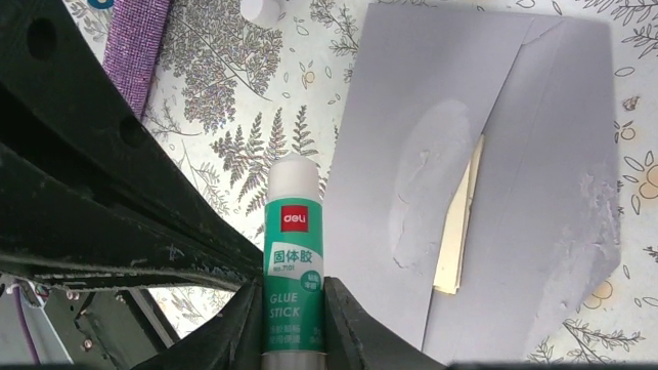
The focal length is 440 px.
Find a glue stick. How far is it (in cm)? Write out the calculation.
Location: (294, 344)
Opposite edges: (265, 274), (322, 274)
Span in pixels = 322 - 265 = 57 px
True span ~ 1.8 cm
Depth = focal length * true span / span in pixels = 440 * 1.8 / 57 = 13.9 cm
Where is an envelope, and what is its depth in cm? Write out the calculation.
Location: (466, 75)
Opposite edges: (329, 178), (616, 196)
Span in pixels = sqrt((616 - 329)**2 + (196 - 178)**2) = 288 px
True span ~ 15.9 cm
Depth = focal length * true span / span in pixels = 440 * 15.9 / 288 = 24.3 cm
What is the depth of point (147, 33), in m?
0.352
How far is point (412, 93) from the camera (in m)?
0.264
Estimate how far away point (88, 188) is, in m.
0.108
